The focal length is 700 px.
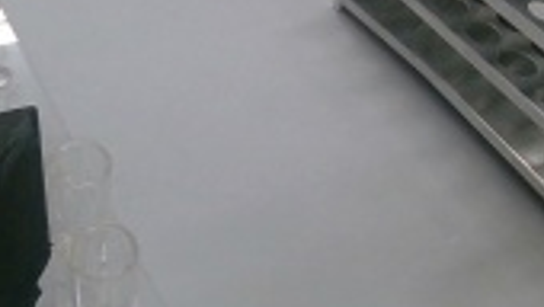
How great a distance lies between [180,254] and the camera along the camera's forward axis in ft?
0.896

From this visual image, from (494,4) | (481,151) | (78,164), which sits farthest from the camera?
(481,151)

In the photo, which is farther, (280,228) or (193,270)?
(280,228)

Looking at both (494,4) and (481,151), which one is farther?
(481,151)

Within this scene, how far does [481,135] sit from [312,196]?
0.337ft

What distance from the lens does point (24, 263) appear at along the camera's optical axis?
0.290ft

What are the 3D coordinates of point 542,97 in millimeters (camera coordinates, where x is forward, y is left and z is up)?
(311, -118, 25)

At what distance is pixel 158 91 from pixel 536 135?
0.578 ft

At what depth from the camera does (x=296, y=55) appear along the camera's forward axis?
370mm

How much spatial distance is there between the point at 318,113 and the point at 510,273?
0.114 metres

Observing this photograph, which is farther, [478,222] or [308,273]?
[478,222]

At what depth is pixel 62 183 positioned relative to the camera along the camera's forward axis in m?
0.158

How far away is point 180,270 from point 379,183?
10.3 centimetres

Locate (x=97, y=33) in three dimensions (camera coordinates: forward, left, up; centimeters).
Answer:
(35.2, 9.0, 6.2)

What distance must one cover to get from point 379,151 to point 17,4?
20.1 centimetres

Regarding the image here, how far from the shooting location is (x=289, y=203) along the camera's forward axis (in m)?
0.301

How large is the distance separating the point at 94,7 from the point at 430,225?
0.674 feet

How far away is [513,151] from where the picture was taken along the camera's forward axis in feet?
1.068

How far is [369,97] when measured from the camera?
35.8 centimetres

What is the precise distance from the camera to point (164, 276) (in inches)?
10.44

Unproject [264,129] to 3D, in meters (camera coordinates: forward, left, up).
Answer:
(0.329, 0.004, 0.011)

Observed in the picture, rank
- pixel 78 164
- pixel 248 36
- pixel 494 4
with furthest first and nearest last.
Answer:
1. pixel 248 36
2. pixel 494 4
3. pixel 78 164

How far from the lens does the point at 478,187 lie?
1.080ft
